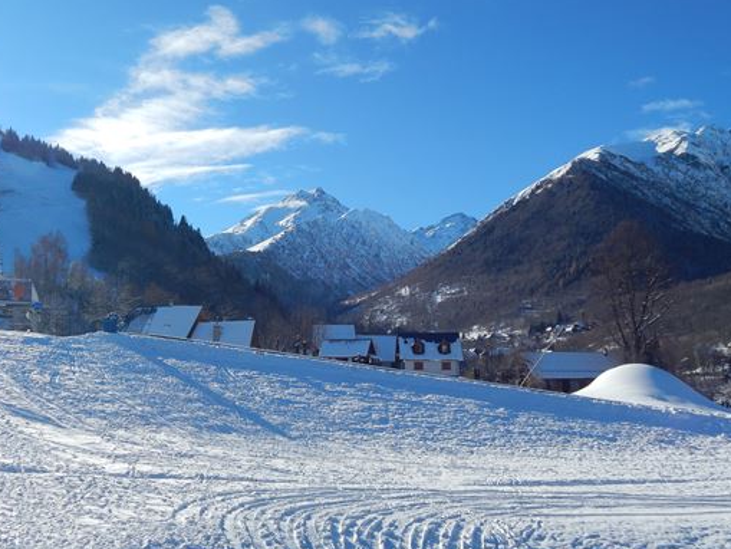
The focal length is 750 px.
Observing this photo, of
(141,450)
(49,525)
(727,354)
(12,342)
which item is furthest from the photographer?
(727,354)

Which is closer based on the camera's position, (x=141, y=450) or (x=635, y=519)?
(x=635, y=519)

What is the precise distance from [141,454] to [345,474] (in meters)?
4.57

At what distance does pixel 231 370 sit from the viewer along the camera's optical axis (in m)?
26.9

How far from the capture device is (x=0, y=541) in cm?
897

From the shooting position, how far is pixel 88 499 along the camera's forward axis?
11.4m

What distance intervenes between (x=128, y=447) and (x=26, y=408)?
16.6 ft

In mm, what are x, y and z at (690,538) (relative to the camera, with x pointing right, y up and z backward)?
(5113, -4159, -11848)

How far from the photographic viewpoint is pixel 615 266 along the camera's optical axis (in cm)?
4200

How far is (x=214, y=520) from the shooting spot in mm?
10669

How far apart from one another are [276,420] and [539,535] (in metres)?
11.9

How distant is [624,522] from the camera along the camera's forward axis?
12.4 m

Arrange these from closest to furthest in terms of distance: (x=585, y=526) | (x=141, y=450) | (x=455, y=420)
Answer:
(x=585, y=526) < (x=141, y=450) < (x=455, y=420)

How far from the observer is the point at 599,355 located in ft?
206

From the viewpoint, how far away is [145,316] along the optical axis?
66.0 meters

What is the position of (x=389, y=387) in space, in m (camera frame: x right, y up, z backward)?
(0.86, -3.99, -26.30)

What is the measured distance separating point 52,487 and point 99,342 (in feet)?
58.8

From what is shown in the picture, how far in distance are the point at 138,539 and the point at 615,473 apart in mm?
11975

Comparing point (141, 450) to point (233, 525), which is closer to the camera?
point (233, 525)

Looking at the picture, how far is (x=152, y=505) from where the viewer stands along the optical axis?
11.3m

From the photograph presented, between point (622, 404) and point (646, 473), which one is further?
point (622, 404)

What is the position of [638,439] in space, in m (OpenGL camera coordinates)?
(8.30, -5.02, -22.90)

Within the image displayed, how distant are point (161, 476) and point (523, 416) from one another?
545 inches
